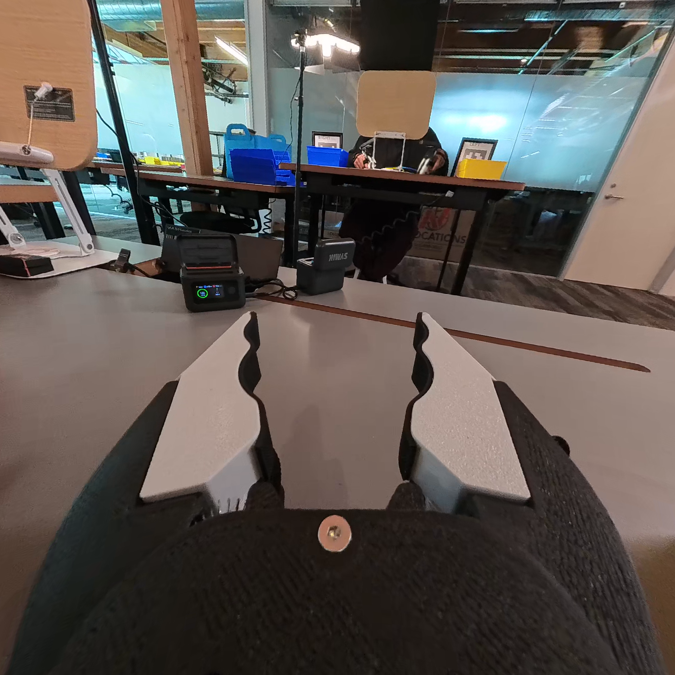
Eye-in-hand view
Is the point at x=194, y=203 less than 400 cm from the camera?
yep
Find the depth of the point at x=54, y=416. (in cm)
20.9 cm
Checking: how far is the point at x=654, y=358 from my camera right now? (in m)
0.373 m
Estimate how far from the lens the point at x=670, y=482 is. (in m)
0.204 m
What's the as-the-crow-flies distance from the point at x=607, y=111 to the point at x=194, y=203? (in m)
4.023 m
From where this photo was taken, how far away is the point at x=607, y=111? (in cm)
270.5 cm
